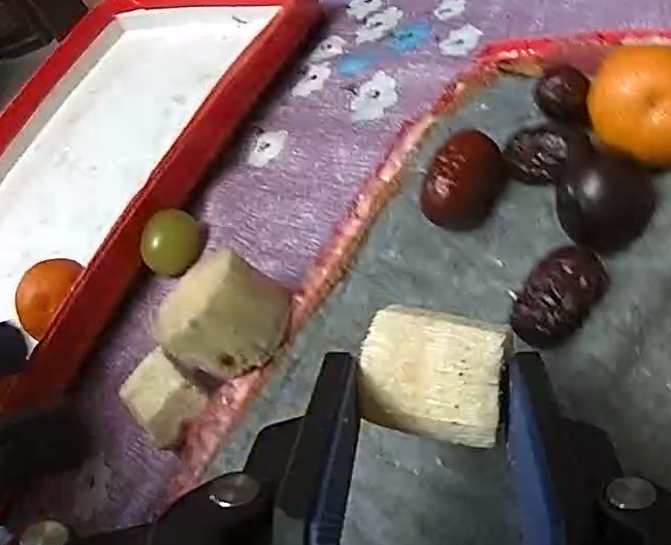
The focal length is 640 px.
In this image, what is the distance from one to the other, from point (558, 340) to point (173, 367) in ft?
0.37

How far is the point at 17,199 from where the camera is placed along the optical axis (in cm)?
35.4

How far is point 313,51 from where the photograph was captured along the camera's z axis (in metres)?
0.31

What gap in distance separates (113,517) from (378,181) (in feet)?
0.48

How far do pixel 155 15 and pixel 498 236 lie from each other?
0.31 meters

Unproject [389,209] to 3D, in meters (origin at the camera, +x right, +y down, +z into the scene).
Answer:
(0.018, -0.021, 0.207)

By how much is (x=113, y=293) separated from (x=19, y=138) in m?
0.21

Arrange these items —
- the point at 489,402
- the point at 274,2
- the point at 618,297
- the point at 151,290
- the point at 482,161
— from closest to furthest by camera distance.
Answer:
the point at 489,402
the point at 618,297
the point at 482,161
the point at 151,290
the point at 274,2

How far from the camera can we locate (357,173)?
23.7 cm

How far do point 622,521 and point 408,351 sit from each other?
5.7cm

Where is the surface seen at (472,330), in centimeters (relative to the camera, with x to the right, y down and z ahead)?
(2.6, 1.1, 11.9)

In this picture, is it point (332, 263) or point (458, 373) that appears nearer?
point (458, 373)

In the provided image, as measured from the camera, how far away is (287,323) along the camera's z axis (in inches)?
7.79

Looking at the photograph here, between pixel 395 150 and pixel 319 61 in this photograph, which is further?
pixel 319 61

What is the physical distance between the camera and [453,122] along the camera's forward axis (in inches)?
8.42

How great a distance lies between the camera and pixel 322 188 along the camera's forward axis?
24.2 cm

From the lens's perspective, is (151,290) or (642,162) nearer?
(642,162)

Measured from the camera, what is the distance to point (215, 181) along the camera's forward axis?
0.903 ft

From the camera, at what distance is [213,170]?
280 mm

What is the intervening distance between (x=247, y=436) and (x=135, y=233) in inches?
4.13

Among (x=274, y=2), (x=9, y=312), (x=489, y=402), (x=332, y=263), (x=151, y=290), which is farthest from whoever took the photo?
(x=274, y=2)

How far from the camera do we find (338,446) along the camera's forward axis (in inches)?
3.78

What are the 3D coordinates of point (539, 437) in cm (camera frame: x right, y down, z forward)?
(3.0, 2.5, 9.0)
